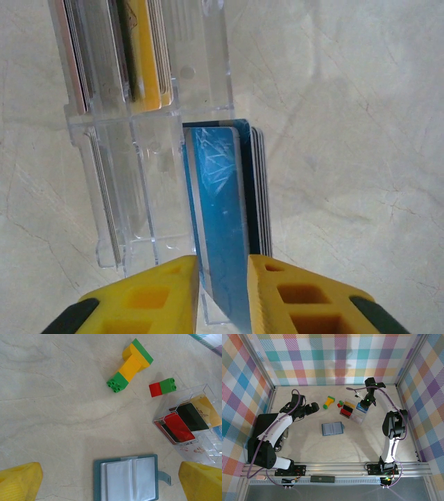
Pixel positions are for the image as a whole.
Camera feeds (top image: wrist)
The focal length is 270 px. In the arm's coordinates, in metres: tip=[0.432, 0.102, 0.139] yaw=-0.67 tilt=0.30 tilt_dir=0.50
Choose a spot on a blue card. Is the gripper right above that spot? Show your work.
Blue card: pixel (222, 209)
Spot straight below the gripper: (217, 245)
Offset right in the image ~ 0.002 m
Offset up in the image ~ 0.015 m
Image right, in the arm's axes = (cos(yaw), sin(yaw)) = (cos(-0.67), sin(-0.67)) = (0.784, -0.621)
Image up, in the arm's axes = (-sin(yaw), cos(yaw)) = (0.621, 0.784)
Move = offset right * image right + offset up * image up = 0.002 * (0.784, -0.621) + 0.015 * (0.621, 0.784) = (0.011, 0.011) m
Target = tip + move = (0.432, 0.102) + (0.011, 0.011) = (0.443, 0.113) m
Distance to move = sqrt(0.011**2 + 0.011**2) = 0.016 m
Lined up (within 0.02 m)? 0.016 < 0.02, so yes
